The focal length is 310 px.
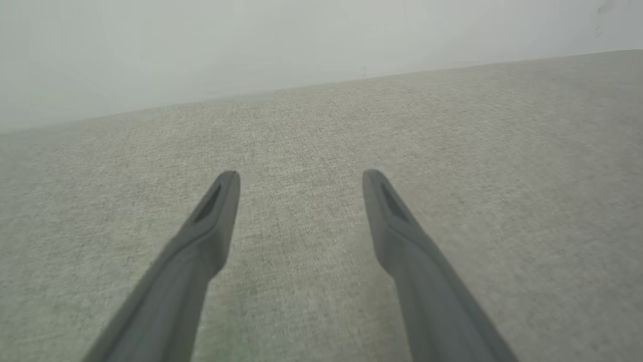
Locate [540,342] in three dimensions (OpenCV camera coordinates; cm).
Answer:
(7.4, 5.5, 10.8)

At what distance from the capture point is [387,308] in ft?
0.39

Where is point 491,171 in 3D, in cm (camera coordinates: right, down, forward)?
(9.7, -0.6, 17.7)

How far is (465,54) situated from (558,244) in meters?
0.47

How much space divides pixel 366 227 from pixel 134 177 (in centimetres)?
13.9

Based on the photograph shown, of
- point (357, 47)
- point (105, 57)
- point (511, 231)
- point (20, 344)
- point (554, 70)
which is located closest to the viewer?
point (20, 344)

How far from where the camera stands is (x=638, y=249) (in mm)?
135

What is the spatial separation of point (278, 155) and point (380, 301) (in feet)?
0.36

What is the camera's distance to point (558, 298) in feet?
0.39

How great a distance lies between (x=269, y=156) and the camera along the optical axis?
19.5cm

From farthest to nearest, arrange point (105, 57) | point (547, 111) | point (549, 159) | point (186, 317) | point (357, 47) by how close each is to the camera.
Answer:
point (357, 47) → point (105, 57) → point (547, 111) → point (549, 159) → point (186, 317)

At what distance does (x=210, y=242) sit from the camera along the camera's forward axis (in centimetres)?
8.2

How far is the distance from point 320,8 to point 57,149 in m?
0.34

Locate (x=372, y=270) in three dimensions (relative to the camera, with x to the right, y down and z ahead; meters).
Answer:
(0.021, 0.036, 0.130)

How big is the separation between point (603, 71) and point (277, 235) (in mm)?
387

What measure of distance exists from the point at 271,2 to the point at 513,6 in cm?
39.4

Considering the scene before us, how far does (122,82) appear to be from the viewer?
39.3 cm

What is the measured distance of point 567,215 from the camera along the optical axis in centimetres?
15.1

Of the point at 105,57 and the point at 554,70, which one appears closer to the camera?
the point at 554,70

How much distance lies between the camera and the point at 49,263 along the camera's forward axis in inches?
5.28

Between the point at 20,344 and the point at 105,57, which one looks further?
the point at 105,57

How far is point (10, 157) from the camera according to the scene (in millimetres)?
211

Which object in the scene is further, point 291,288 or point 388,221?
point 291,288
